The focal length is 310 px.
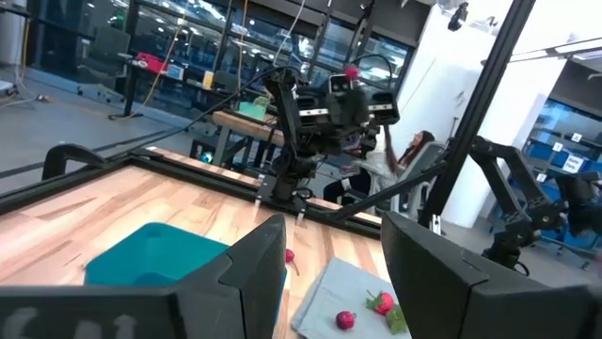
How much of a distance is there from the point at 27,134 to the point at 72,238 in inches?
121.76

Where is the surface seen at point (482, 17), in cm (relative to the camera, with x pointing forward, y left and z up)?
(398.8, -235.5, 205.2)

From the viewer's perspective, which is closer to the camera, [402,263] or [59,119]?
[402,263]

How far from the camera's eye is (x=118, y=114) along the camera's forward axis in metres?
3.916

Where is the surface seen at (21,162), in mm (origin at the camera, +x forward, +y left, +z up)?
(2153, 2024, 72)

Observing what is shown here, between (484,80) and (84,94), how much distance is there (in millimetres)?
4774

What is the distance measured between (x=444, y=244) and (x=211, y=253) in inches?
14.10

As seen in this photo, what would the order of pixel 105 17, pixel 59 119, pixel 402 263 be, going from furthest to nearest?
1. pixel 105 17
2. pixel 59 119
3. pixel 402 263

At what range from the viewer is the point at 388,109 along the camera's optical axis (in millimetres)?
562

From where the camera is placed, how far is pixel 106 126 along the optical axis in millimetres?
3498

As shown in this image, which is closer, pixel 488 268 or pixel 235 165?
pixel 488 268

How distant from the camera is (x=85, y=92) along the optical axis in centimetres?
399.7

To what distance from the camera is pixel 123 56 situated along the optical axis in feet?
12.555

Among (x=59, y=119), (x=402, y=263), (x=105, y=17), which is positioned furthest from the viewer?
(x=105, y=17)

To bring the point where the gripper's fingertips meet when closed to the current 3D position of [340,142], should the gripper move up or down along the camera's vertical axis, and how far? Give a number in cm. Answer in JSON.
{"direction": "up", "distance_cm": 8.1}

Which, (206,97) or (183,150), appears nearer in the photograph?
(183,150)

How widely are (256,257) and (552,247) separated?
5.982m

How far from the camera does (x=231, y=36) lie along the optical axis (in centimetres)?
403.4

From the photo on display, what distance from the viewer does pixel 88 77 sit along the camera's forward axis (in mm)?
3964

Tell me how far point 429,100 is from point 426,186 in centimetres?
401.5

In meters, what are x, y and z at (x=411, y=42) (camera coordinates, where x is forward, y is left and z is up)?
(4.336, -1.537, 1.855)

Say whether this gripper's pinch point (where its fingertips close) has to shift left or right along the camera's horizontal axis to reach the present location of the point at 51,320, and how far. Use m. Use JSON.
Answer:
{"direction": "left", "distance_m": 0.041}

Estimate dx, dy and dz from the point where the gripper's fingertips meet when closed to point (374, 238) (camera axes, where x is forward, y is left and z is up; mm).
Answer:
(657, -168, -148)

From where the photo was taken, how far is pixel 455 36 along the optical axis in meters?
4.185

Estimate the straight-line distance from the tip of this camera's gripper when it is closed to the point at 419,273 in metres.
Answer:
0.039

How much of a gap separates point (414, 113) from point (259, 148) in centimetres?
248.3

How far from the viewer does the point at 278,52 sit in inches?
162.59
